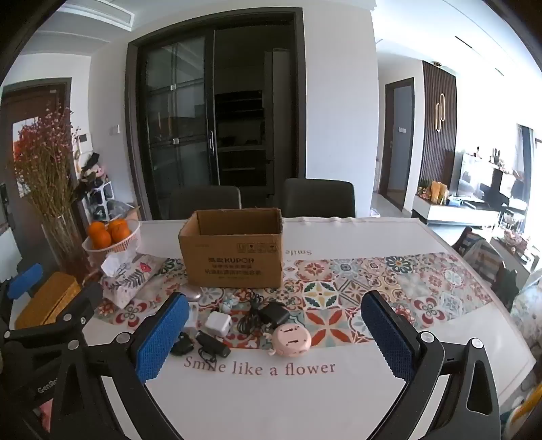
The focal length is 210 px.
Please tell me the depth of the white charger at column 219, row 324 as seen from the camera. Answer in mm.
Maybe 372 millimeters.
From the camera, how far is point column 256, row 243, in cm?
Approximately 43.2 centimeters.
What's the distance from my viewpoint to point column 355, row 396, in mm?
That's 251 millimeters.
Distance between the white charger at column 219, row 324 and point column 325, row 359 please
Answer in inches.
My estimate is 8.4 inches.
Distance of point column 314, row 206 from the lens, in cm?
About 101.8 centimeters.
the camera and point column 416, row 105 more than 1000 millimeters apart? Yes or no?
Yes.
